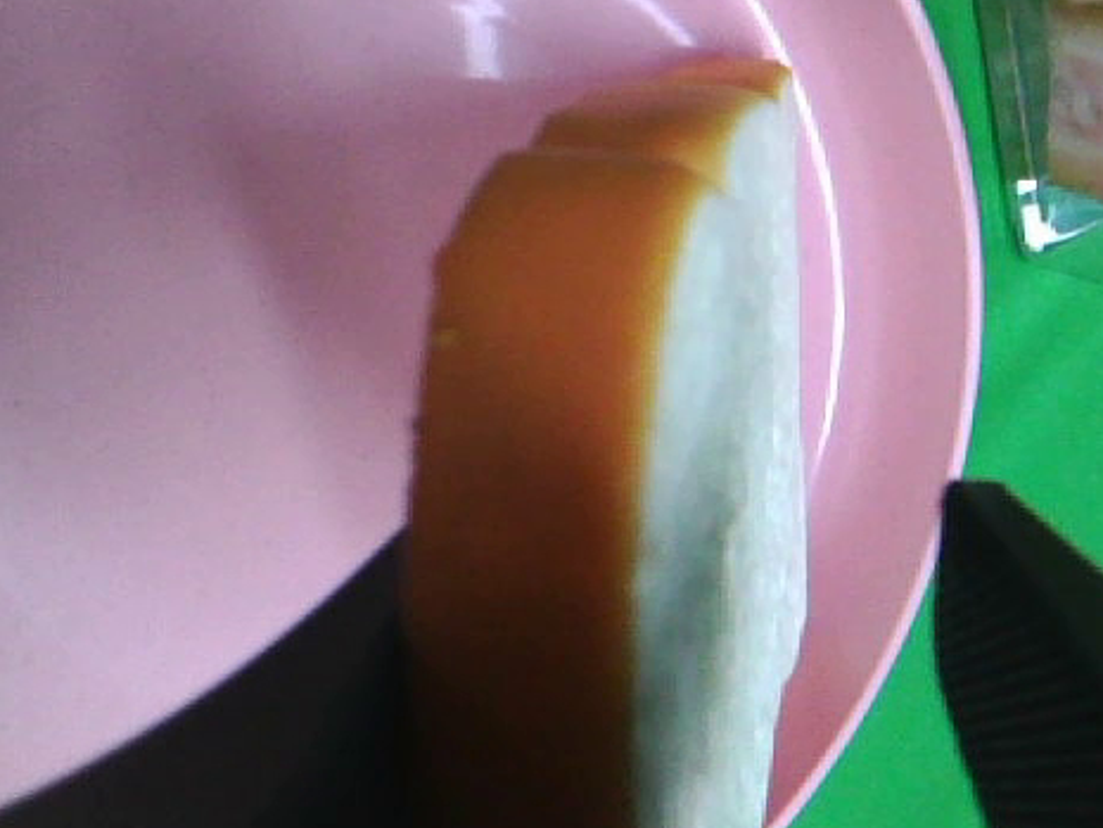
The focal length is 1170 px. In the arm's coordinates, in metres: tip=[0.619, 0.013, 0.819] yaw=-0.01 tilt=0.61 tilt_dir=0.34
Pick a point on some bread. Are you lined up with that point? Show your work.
Bread: at (603, 608)
Going straight down, the gripper lands at: (417, 383)
Error right in the image ≈ -0.032 m, after correcting for the viewing angle (in raw pixels, the point is right of the landing spot)
Error up in the image ≈ 0.018 m, after correcting for the viewing angle (in raw pixels, the point is below the landing spot)
Image right, in the arm's axes = (cos(yaw), sin(yaw)) = (cos(-0.01), sin(-0.01)) = (1.000, -0.010)
Image up, in the arm's axes = (-sin(yaw), cos(yaw)) = (0.010, 1.000)
Move = error right × image right + error up × image up = -0.032 × (1.000, -0.010) + 0.018 × (0.010, 1.000) = (-0.032, 0.018) m
Goal = tip + move = (0.619, 0.013) + (-0.032, 0.018) = (0.587, 0.031) m
Distance to move = √((-0.032)² + 0.018²) = 0.037 m
Lined up (within 0.02 m)? 0.037 ≥ 0.02, so no
